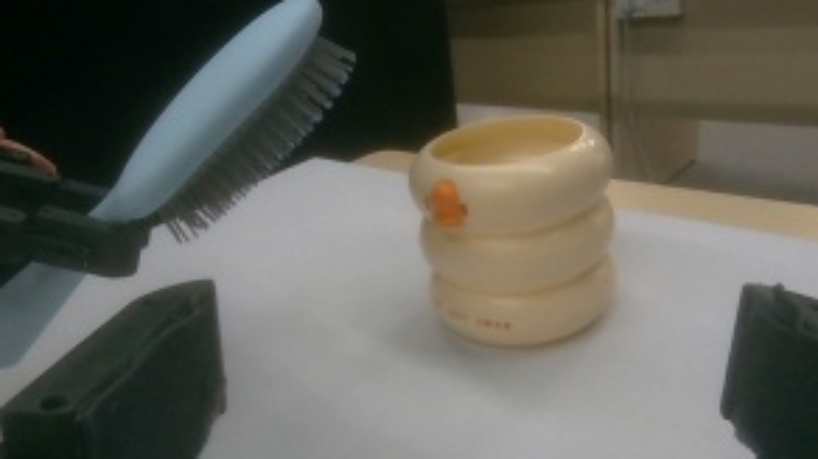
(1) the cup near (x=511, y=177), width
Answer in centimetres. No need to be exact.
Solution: A gripper closing on the cup near (x=511, y=177) needs an opening of about 10 centimetres.
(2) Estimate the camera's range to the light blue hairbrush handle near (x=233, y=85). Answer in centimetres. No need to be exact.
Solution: The z-distance from the camera to the light blue hairbrush handle near (x=233, y=85) is 23 centimetres.
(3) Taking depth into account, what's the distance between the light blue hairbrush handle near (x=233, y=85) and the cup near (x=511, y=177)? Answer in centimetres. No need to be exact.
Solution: The cup near (x=511, y=177) lies at a distance from the light blue hairbrush handle near (x=233, y=85) of about 12 centimetres.
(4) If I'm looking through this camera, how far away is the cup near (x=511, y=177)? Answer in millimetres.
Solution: In camera coordinates, the cup near (x=511, y=177) has a depth of 277 millimetres.
